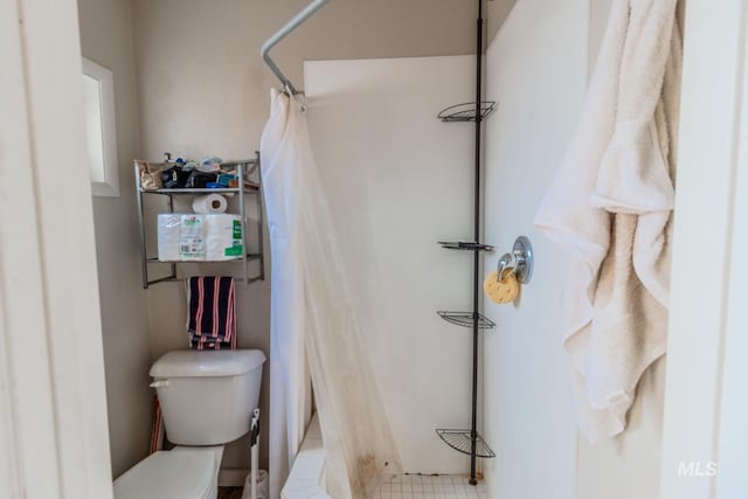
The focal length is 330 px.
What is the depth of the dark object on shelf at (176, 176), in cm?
147.6
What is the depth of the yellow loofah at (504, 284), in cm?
111.4
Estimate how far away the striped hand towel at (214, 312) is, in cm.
156.7
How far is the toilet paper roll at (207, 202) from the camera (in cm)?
153.2
